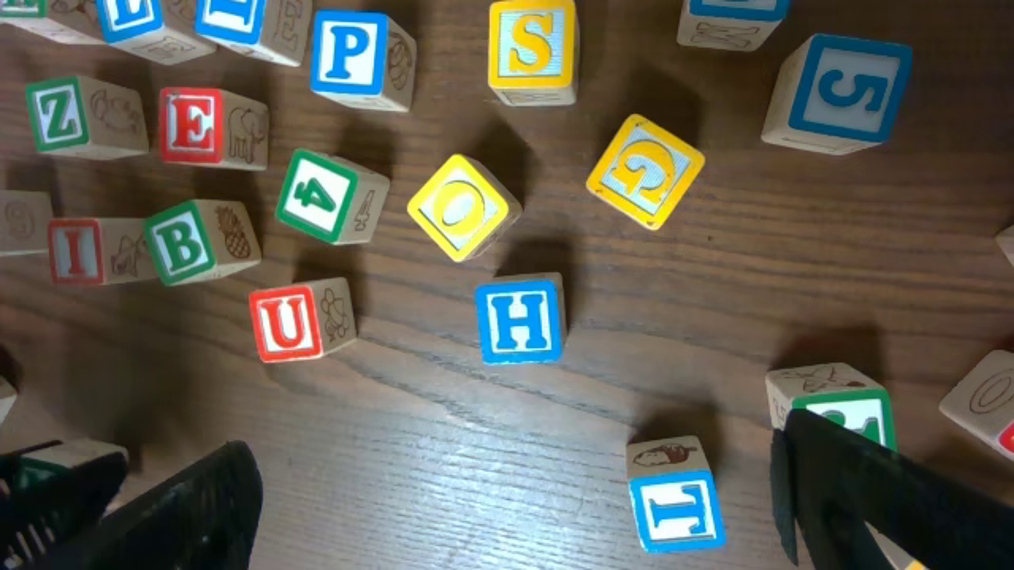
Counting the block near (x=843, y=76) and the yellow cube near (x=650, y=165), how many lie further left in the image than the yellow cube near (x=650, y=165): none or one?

None

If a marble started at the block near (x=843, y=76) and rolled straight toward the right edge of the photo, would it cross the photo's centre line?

No

